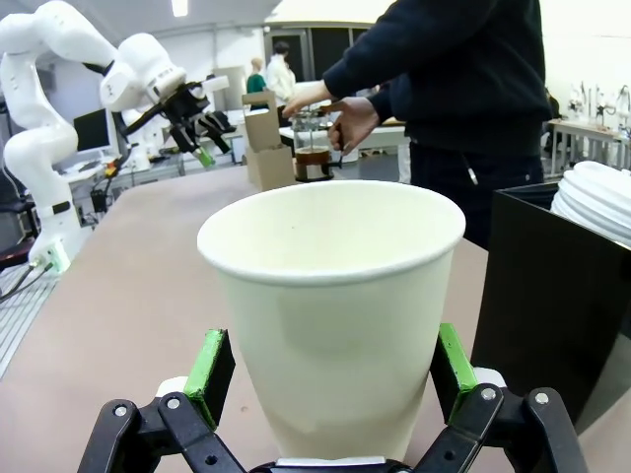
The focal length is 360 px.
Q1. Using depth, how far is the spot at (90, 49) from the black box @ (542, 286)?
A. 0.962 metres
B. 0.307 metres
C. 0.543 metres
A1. A. 0.962 metres

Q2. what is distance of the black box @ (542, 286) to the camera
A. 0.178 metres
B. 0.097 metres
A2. A. 0.178 metres

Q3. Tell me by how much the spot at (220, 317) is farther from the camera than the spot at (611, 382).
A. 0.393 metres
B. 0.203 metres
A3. B. 0.203 metres

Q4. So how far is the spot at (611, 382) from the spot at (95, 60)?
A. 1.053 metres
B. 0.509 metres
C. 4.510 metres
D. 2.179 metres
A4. A. 1.053 metres

